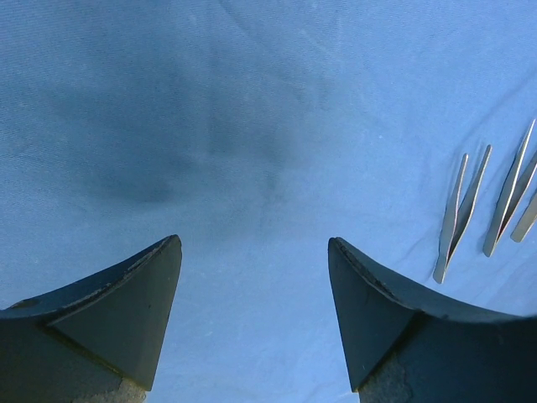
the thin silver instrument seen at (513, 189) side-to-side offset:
right: 20.2cm
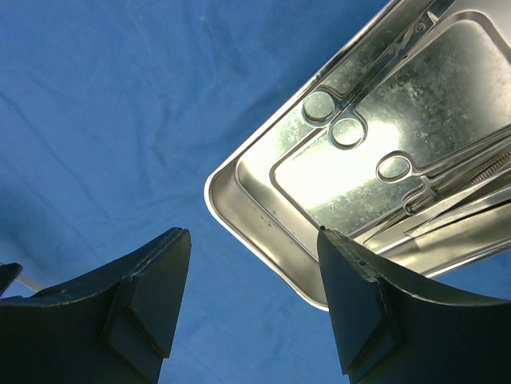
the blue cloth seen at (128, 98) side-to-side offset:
left: 10.3cm
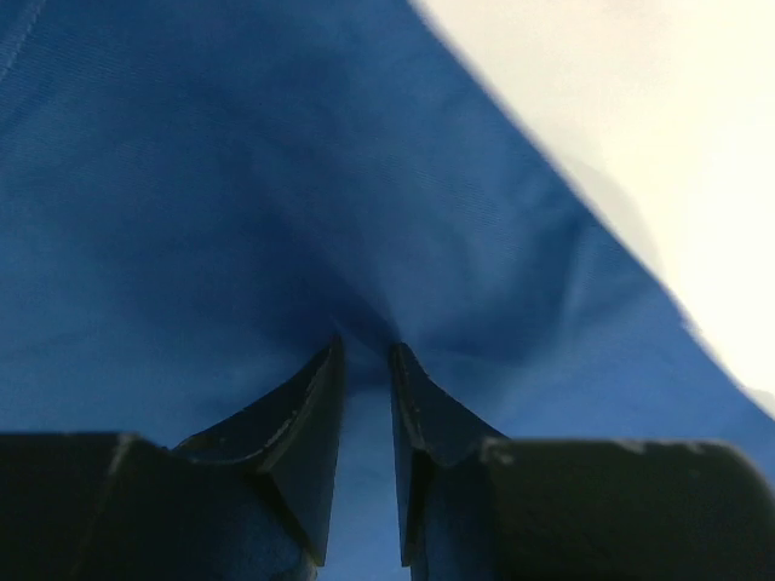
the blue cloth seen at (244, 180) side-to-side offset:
left: 3.1cm
